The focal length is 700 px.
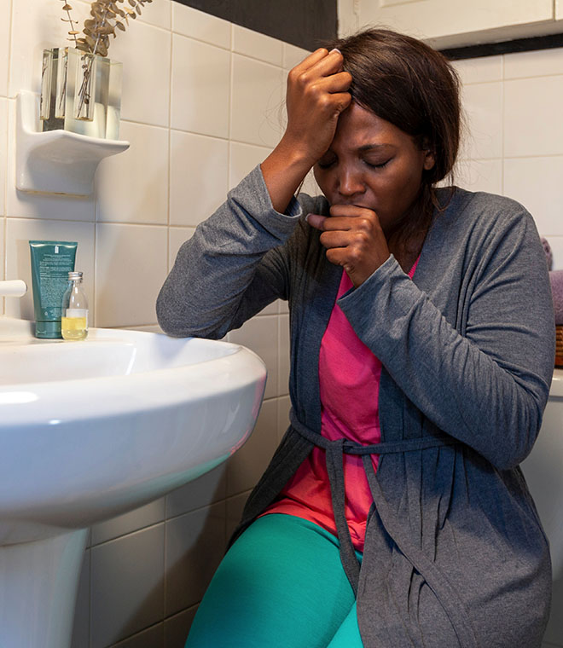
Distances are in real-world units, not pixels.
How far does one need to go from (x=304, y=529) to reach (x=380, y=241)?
42 cm

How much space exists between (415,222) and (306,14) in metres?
0.83

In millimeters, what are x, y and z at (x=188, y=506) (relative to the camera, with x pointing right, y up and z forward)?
(-185, -362, 1375)

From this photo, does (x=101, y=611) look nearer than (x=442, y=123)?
No

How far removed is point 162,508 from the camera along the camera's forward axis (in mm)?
1320

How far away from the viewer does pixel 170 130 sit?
4.21 feet

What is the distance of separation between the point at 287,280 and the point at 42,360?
431 mm

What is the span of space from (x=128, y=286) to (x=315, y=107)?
0.50 meters

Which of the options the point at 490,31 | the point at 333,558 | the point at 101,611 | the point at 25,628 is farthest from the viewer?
the point at 490,31

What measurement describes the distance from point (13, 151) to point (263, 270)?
0.42 m

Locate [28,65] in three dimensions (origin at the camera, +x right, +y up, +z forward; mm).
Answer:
(-382, 391, 1050)

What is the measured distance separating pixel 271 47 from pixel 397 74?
0.65m

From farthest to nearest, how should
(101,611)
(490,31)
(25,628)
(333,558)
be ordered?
(490,31) > (101,611) > (333,558) > (25,628)

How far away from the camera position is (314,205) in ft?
3.82

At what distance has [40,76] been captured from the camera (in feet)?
3.48

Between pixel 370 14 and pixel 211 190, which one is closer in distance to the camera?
pixel 211 190

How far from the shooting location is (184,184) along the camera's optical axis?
1.33 metres

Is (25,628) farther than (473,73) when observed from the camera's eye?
No

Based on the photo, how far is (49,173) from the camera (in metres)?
1.07

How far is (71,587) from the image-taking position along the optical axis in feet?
2.50

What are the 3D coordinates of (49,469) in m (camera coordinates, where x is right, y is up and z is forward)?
(-0.17, -0.10, 0.50)

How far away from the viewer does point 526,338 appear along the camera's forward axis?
0.89 meters

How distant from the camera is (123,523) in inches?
48.9
